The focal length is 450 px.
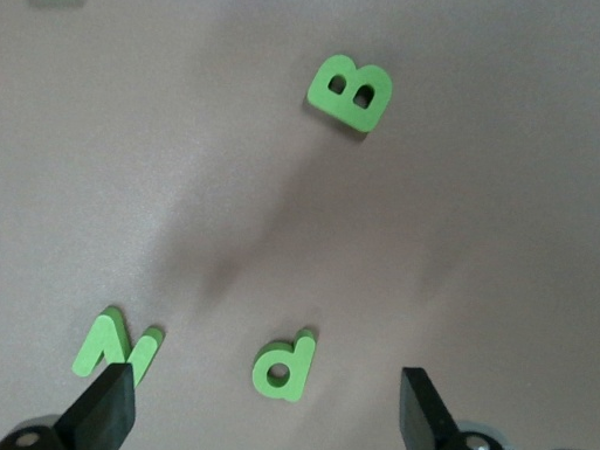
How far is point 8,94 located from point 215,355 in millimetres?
142

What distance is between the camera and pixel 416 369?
147mm

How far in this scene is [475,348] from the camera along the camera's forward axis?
21.4 cm

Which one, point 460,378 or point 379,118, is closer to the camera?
point 379,118

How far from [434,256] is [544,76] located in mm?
90

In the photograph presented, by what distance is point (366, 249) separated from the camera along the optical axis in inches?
7.96

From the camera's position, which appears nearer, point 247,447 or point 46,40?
point 46,40

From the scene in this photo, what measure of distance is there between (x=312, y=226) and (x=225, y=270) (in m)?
0.043

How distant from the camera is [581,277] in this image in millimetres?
210

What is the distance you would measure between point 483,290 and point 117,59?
0.617 ft

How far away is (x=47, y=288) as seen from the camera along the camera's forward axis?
0.198 meters

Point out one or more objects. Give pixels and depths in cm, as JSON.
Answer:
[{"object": "green d-shaped letter", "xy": [284, 366], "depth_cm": 21.0}]

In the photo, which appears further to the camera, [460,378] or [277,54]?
[460,378]

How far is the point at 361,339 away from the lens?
0.210 metres

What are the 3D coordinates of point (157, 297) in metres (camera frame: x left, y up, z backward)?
(0.063, -0.032, -0.201)

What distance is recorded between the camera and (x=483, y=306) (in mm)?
210

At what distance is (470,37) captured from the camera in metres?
0.188

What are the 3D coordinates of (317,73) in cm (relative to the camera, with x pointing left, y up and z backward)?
(-0.7, 6.3, -18.7)
